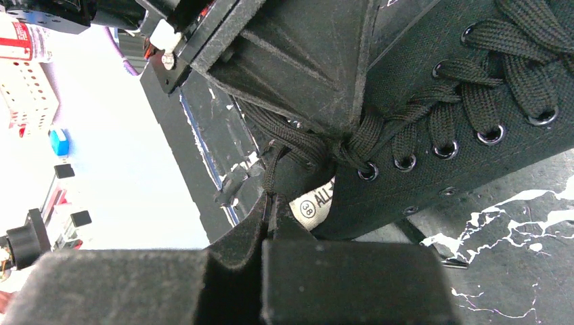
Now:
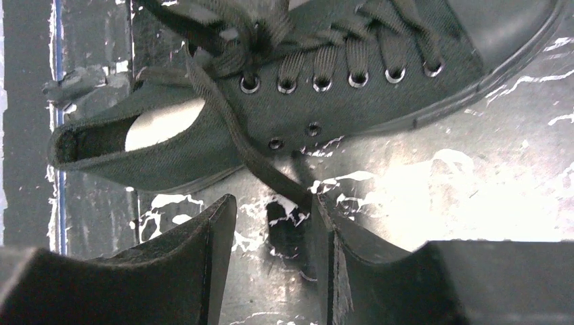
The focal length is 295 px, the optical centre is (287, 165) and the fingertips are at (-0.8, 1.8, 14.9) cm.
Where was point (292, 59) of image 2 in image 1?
[403, 135]
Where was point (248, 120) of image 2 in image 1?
[378, 204]
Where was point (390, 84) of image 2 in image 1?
[538, 128]
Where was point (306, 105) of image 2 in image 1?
[435, 175]
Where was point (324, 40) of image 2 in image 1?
[433, 102]
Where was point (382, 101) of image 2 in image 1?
[531, 148]
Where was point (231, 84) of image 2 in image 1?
[348, 177]
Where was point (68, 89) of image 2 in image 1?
[227, 191]
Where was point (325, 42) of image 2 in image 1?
[435, 103]
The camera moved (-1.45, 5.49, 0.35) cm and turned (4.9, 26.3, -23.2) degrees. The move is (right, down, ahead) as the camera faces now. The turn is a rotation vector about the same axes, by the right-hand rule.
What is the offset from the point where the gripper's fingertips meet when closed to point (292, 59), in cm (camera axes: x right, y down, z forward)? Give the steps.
In image 1: (403, 135)
Lens distortion: small
With the camera's turn undone = (403, 135) rotated by (-4.9, -26.3, 23.2) degrees = (263, 180)
Parallax in y = 180 - 59 = 121 px
Pixels from centre = 180 - 165 = 15 px
Depth = (focal length × move down - pixels from centre × move ahead) / parallax = (295 × 5.49 - 15 × 0.35) / 121 = (1619.55 - 5.25) / 121 = 1614.3 / 121 = 13.3 cm
Right of the camera = (x - centre x) × depth / focal length = (292 - 287) × 13.3 / 295 = 0.2 cm
Down from the camera = (y - centre y) × depth / focal length = (59 - 165) × 13.3 / 295 = -4.8 cm
Offset = (right, down, depth) - fingertips = (0.2, -4.8, 13.3) - (-0.8, 1.8, 14.9) = (1.0, -6.6, -1.6) cm
Between the fingers? no
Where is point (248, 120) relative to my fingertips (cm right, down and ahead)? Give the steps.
In image 1: (378, 204)
Lens distortion: small
With the camera's turn undone = (378, 204) rotated by (-4.9, -26.3, 23.2) degrees = (215, 234)
Parallax in y = 234 - 120 = 114 px
Pixels from centre = 234 - 165 = 69 px
Depth = (focal length × move down - pixels from centre × move ahead) / parallax = (295 × 5.49 - 69 × 0.35) / 114 = (1619.55 - 24.15) / 114 = 1595.4 / 114 = 14.0 cm
Right of the camera = (x - centre x) × depth / focal length = (248 - 287) × 14.0 / 295 = -1.9 cm
Down from the camera = (y - centre y) × depth / focal length = (120 - 165) × 14.0 / 295 = -2.1 cm
Offset = (right, down, depth) - fingertips = (-1.9, -2.1, 14.0) - (-0.8, 1.8, 14.9) = (-1.1, -3.9, -0.9) cm
Between the fingers? no
